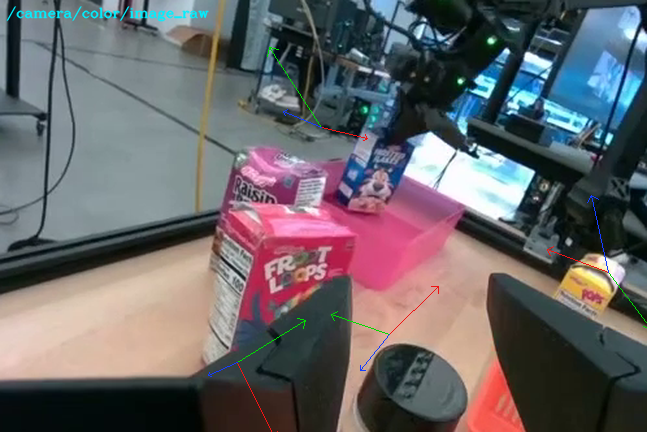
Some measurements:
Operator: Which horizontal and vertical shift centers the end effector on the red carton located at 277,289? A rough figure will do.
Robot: left: 7 centimetres, then down: 7 centimetres
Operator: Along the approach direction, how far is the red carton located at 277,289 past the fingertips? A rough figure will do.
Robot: 13 centimetres
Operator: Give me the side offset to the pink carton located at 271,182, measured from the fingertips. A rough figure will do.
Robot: left: 10 centimetres
